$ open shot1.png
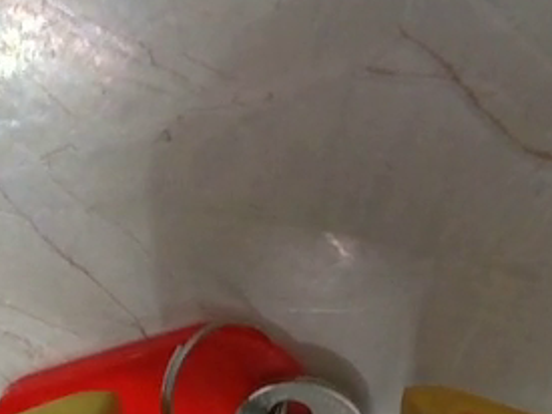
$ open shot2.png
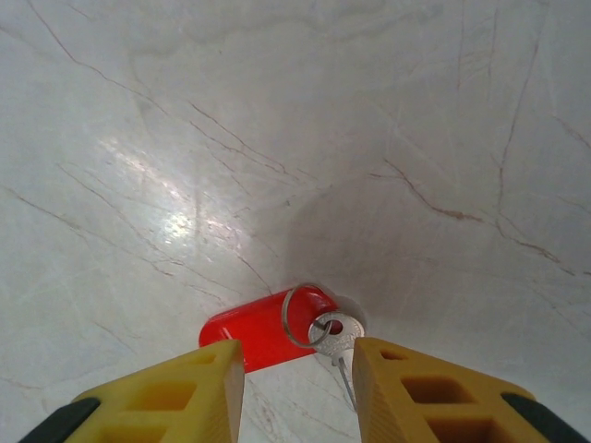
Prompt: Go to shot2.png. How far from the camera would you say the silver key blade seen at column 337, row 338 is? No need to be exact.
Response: 11 cm.

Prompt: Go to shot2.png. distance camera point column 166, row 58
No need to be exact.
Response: Looks like 10 cm.

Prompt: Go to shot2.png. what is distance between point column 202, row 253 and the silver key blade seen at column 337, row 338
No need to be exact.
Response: About 5 cm apart.

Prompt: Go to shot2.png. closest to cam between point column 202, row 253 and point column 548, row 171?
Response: Point column 548, row 171 is closest.

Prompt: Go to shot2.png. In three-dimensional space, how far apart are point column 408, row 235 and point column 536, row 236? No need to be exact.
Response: 3 cm or so.

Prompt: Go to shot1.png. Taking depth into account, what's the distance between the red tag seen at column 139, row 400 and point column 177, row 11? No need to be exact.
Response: Estimated: 5 cm.

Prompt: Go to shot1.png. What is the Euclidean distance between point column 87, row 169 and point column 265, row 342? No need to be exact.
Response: The distance is about 3 cm.

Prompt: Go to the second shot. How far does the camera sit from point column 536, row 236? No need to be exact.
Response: Looks like 9 cm.

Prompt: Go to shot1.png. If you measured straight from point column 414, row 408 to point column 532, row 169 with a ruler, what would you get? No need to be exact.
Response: Looks like 3 cm.

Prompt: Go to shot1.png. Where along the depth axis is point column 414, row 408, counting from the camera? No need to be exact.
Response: It's 9 cm away.

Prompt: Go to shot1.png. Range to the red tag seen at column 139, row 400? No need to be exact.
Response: Roughly 11 cm.

